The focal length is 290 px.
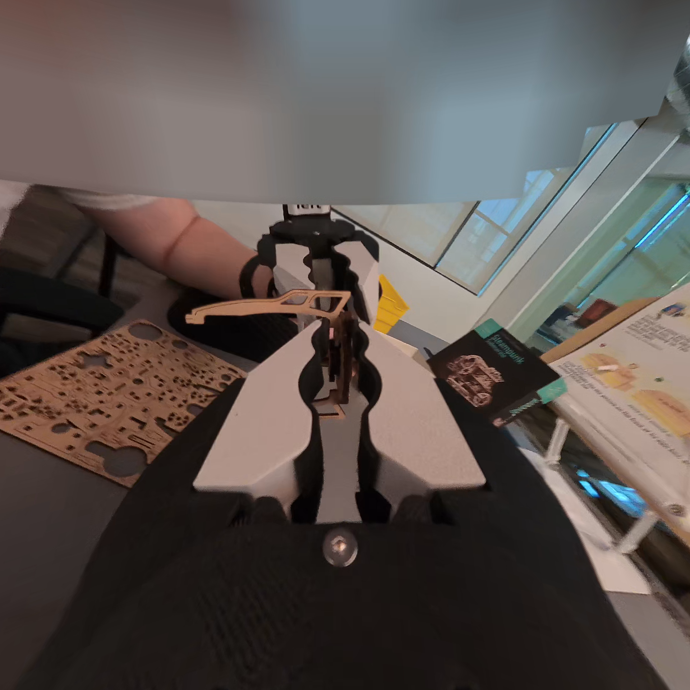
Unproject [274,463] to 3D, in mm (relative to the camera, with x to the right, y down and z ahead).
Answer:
(-16, 28, 68)

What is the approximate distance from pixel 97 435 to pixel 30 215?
2173 millimetres

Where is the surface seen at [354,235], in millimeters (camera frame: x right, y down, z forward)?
(9, -95, 250)

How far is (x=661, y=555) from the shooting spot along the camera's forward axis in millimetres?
1922

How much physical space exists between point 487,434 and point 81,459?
0.251 meters

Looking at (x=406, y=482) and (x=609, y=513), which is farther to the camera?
(x=609, y=513)

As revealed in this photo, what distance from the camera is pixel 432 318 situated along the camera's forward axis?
3.520m

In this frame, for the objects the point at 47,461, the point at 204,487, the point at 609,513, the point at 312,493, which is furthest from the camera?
the point at 609,513

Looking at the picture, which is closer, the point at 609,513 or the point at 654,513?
the point at 654,513

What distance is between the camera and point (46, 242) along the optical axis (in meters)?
1.435

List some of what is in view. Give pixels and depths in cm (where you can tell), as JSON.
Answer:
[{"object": "shallow white tray", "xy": [409, 353]}, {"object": "laser-cut wooden sheet", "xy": [93, 395], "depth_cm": 23.3}]

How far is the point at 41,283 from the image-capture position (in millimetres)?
442

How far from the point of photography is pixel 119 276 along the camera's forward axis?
4.989ft

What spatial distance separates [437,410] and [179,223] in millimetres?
419

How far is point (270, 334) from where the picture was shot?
0.411m

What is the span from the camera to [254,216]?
265.7 centimetres

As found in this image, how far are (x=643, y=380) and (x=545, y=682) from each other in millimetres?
528

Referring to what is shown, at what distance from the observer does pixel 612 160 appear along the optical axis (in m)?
2.836
